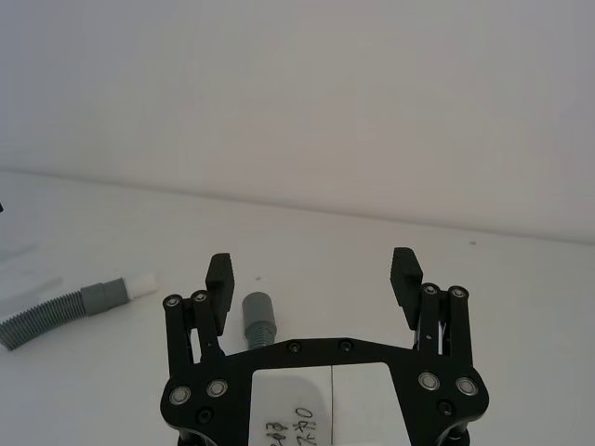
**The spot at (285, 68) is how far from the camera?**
0.416 meters.

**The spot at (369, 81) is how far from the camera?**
0.407 meters.

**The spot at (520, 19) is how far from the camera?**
0.349 meters.

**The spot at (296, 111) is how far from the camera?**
0.442 meters.

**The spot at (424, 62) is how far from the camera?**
0.386 meters.

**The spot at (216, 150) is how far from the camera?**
0.494 meters.

